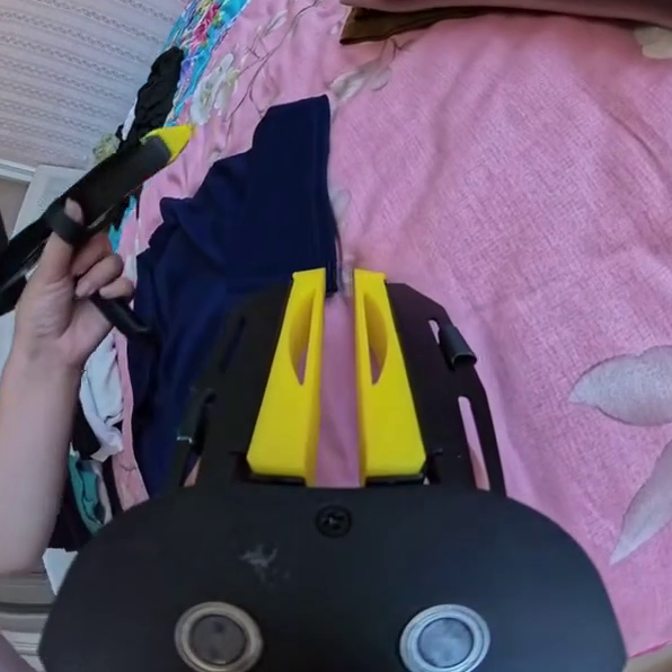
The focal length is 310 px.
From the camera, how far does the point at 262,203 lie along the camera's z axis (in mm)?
222

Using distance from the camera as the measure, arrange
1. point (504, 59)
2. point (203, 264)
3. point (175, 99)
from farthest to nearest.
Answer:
point (175, 99)
point (203, 264)
point (504, 59)

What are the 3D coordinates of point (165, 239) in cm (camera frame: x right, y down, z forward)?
(-24.3, -12.7, 39.3)

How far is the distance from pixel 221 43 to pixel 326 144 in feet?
1.475

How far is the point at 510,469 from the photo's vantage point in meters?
0.111

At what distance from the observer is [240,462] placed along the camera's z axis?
0.065 meters

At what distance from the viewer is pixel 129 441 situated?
21.32 inches

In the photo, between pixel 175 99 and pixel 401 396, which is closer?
pixel 401 396

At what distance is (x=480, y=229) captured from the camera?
0.389 ft

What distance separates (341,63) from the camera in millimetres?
182

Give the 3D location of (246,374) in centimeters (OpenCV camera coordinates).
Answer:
(-2.3, 1.0, 8.0)

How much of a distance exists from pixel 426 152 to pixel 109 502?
3.340 ft

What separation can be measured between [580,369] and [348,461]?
4.88 inches

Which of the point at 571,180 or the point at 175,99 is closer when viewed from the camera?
the point at 571,180

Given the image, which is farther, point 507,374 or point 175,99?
point 175,99

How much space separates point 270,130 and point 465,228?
0.623 ft

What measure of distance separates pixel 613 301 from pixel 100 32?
1.883 m

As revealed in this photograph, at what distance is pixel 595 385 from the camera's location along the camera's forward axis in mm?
92

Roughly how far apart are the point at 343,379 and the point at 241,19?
1.835 ft

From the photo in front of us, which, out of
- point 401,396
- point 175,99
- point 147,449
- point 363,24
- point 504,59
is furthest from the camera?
point 175,99

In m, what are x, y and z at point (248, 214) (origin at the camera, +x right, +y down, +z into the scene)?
(-0.071, -0.095, 0.233)

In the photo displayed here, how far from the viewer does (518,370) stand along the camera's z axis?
0.111 meters

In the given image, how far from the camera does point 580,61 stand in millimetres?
77
